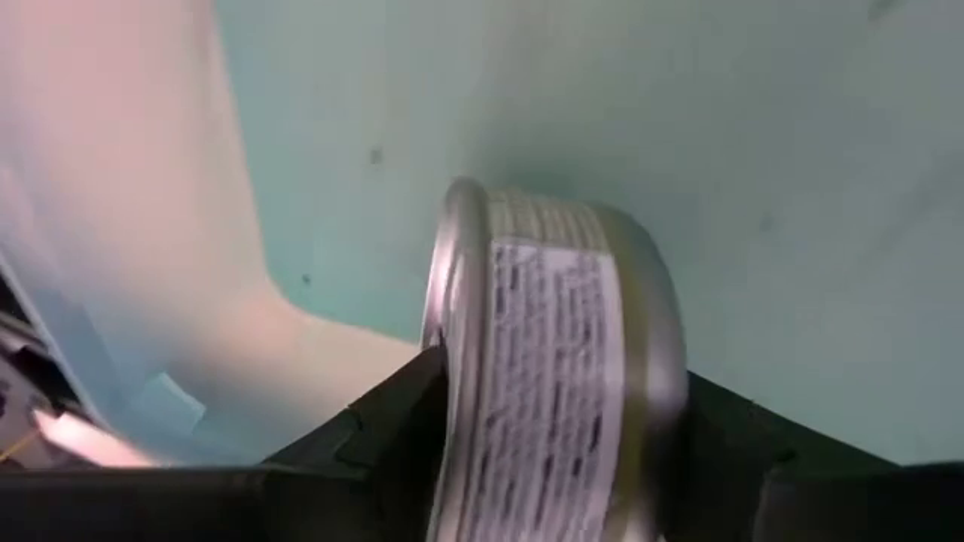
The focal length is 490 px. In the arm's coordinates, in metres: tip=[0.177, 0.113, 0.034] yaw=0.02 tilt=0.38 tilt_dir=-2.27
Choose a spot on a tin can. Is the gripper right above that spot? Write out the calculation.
Tin can: pixel (553, 375)
Spot straight below the gripper: (557, 261)
Gap right in the picture ≈ 0.007 m
Gap up in the picture ≈ 0.023 m (measured parallel to the ground, though from here the point appears below the landing spot)
Picture right, in the arm's axes = (cos(yaw), sin(yaw)) = (cos(0.02), sin(0.02)) = (1.000, 0.020)
Picture up, in the arm's axes = (-sin(yaw), cos(yaw)) = (-0.020, 1.000)
Move = gap right * picture right + gap up * picture up = 0.007 * (1.000, 0.020) + 0.023 * (-0.020, 1.000) = (0.007, 0.023) m
New position = tip + move = (0.177, 0.113) + (0.007, 0.023) = (0.184, 0.136) m
Length of the move = sqrt(0.007^2 + 0.023^2) = 0.024 m
Lined up (within 0.02 m)? 0.024 >= 0.02, so no
